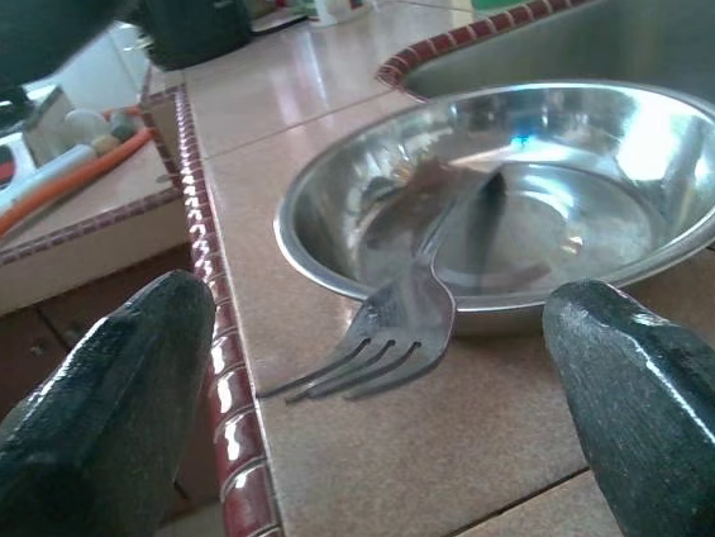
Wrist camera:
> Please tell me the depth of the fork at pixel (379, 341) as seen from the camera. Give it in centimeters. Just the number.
16.2
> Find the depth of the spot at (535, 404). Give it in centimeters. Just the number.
13.1
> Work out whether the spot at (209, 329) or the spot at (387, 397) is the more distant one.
spot at (387, 397)
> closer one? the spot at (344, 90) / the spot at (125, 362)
spot at (125, 362)
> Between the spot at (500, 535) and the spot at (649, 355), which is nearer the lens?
spot at (649, 355)
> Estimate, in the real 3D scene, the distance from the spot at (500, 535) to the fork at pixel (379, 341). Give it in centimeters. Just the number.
6.8
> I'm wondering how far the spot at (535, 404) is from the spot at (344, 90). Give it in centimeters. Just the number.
31.6
